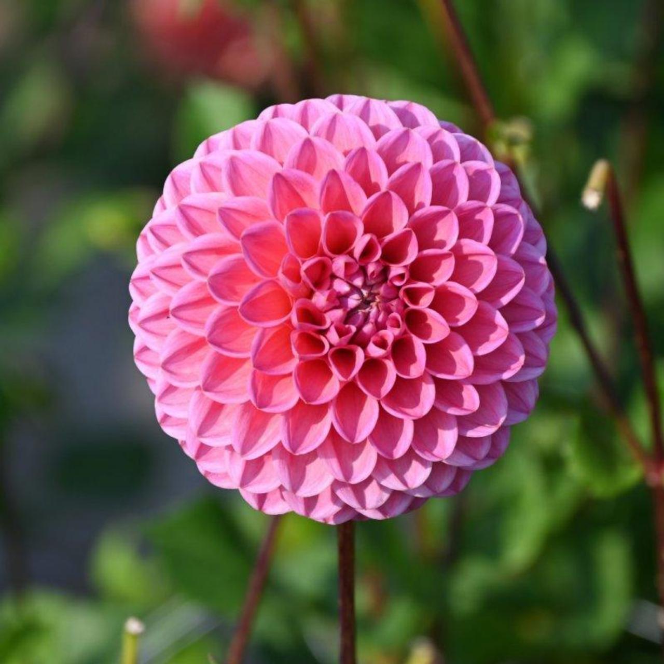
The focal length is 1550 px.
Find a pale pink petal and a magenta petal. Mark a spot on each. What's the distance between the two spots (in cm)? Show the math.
Pale pink petal: at (344, 132), depth ~ 35.2 cm
Magenta petal: at (301, 472), depth ~ 35.4 cm
Gap across the image ~ 7.8 cm
Depth gap = 35.4 - 35.2 = 0.2 cm
Distance = sqrt(gap across the image**2 + depth gap**2) = sqrt(7.8**2 + 0.2**2) = 7.8 cm
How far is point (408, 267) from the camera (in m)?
0.359
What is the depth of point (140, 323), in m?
0.360
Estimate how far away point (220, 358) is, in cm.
35.4
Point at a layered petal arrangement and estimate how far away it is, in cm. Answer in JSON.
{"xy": [342, 307], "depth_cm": 36.2}
